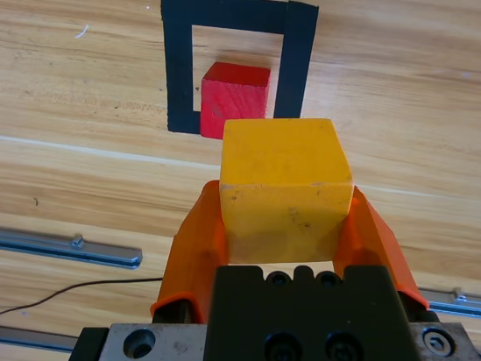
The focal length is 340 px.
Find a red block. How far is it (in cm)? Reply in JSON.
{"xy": [234, 94], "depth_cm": 21.0}
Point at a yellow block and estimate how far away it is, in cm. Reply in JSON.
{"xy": [286, 186], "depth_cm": 10.7}
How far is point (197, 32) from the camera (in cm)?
23.2
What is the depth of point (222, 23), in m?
0.227
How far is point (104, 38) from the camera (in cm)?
23.9
